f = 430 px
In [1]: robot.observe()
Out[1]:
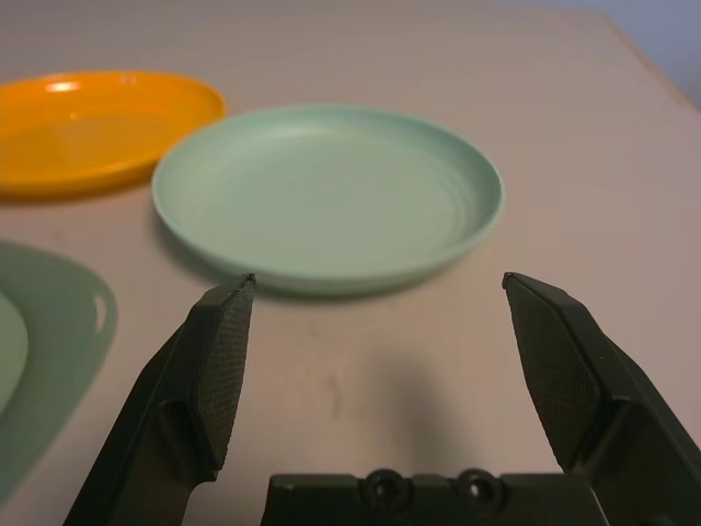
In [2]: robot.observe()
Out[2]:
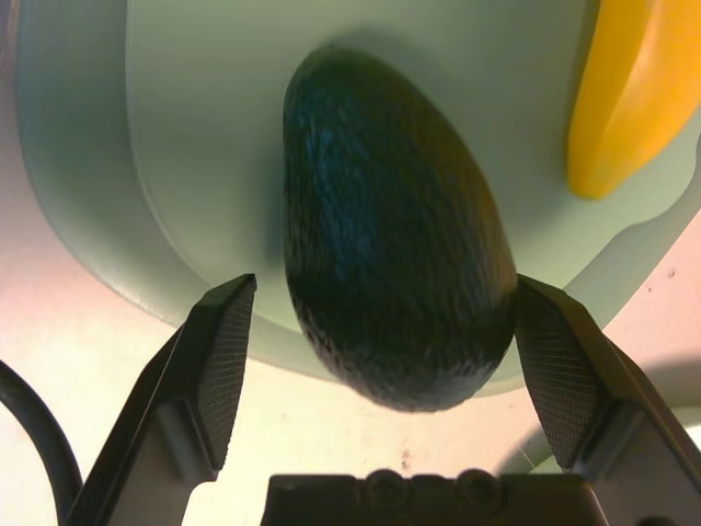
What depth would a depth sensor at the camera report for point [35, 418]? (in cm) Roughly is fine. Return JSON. {"answer_cm": 17}
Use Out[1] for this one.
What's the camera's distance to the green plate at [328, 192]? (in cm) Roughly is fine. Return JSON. {"answer_cm": 26}
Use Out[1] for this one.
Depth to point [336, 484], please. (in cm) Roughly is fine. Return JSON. {"answer_cm": 6}
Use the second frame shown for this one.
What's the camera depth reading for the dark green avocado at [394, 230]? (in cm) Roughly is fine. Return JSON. {"answer_cm": 10}
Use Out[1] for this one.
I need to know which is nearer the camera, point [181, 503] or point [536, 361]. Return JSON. {"answer": "point [181, 503]"}
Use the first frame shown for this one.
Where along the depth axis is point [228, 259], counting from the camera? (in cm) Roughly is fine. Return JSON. {"answer_cm": 20}
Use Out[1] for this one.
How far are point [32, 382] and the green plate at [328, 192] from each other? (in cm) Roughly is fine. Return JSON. {"answer_cm": 17}
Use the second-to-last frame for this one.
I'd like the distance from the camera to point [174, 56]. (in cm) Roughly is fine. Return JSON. {"answer_cm": 46}
